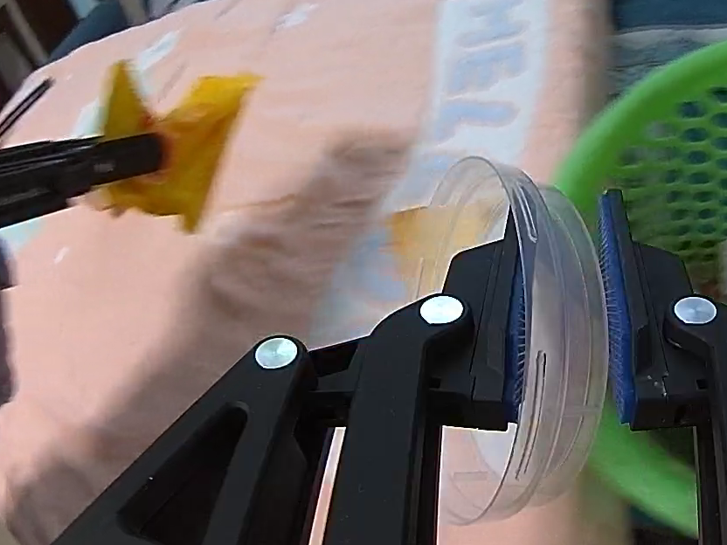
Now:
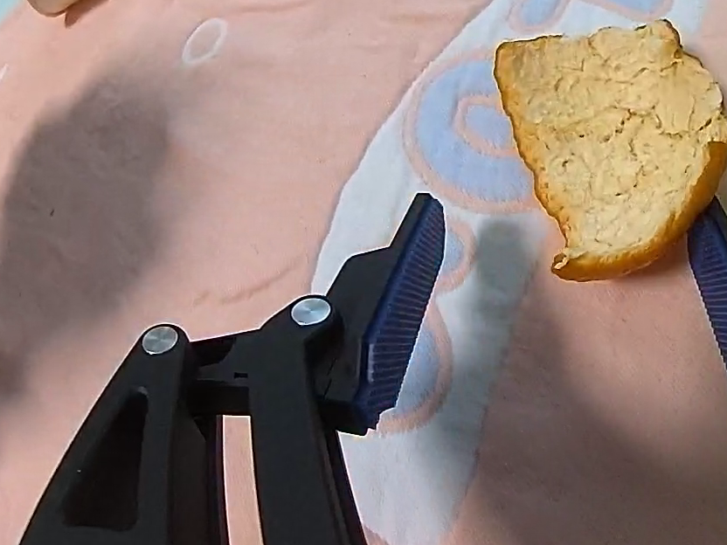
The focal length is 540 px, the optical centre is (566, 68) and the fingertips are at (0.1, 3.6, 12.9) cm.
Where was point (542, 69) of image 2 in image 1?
[419, 227]
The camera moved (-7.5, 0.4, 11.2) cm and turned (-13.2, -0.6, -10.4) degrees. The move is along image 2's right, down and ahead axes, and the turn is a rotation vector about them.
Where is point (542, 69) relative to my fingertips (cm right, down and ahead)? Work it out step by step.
Match in image 1: (419, 227)
Lens distortion: too large to triangulate
Depth by eye ≈ 14.8 cm
Right of the camera = (x - centre x) * depth / focal length = (542 - 566) * 14.8 / 540 = -0.7 cm
Down from the camera = (y - centre y) * depth / focal length = (69 - 68) * 14.8 / 540 = 0.0 cm
Offset = (right, down, depth) - fingertips = (-0.7, 0.0, 14.8) - (0.1, 3.6, 12.9) = (-0.8, -3.6, 1.9) cm
Would the fingertips close on that exact spot? no
